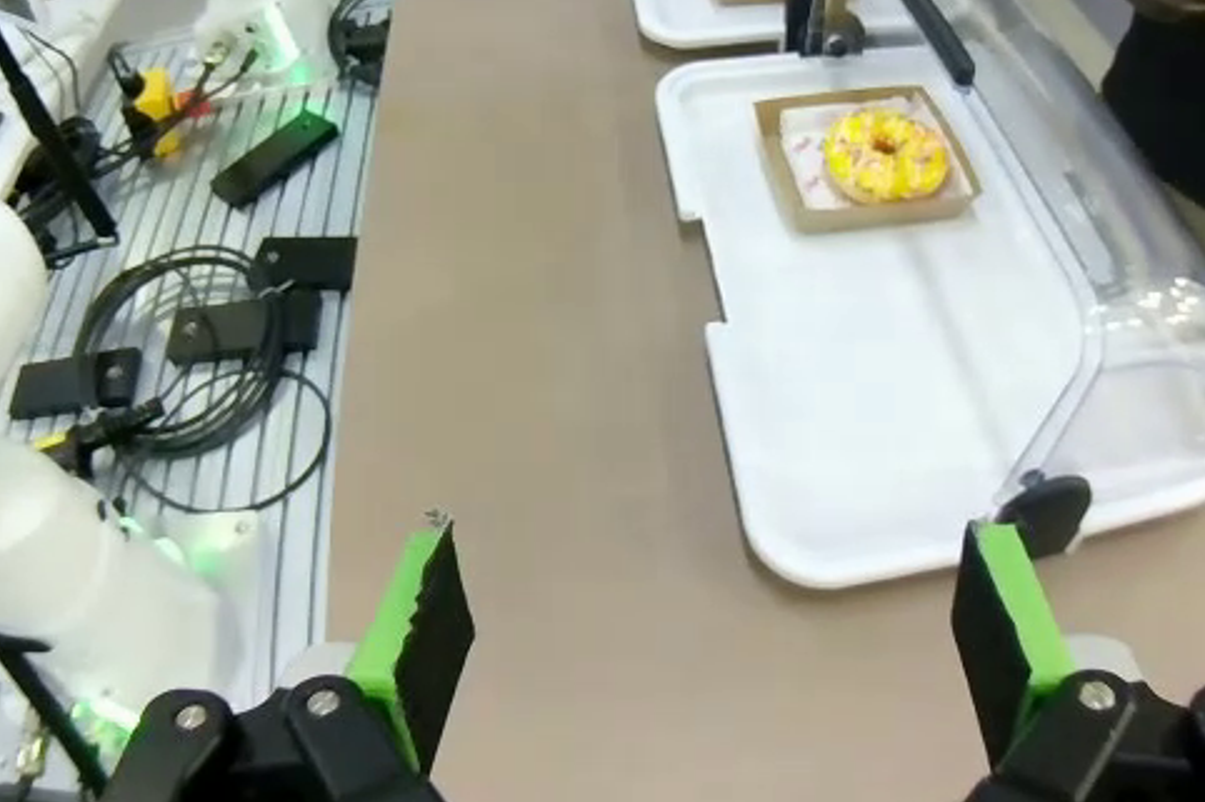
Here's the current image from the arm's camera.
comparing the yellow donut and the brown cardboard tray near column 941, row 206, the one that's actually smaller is the yellow donut.
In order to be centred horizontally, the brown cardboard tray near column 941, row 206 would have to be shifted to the left.
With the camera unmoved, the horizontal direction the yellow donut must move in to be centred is left.
